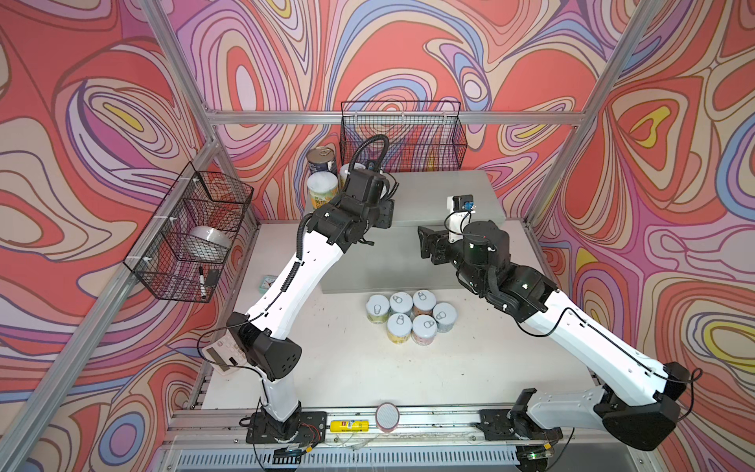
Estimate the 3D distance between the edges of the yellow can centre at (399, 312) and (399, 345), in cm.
9.7
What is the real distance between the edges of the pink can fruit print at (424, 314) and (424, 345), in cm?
9.1
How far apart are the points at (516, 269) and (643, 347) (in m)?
0.542
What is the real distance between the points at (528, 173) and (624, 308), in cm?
57.0
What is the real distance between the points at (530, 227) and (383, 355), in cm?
89.0
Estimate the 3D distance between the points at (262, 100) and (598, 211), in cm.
109.2
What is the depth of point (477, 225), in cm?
49.0
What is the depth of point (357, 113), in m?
0.912
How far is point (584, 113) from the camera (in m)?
0.916
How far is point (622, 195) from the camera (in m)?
0.800
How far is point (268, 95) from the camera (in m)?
0.887
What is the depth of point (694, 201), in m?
0.621
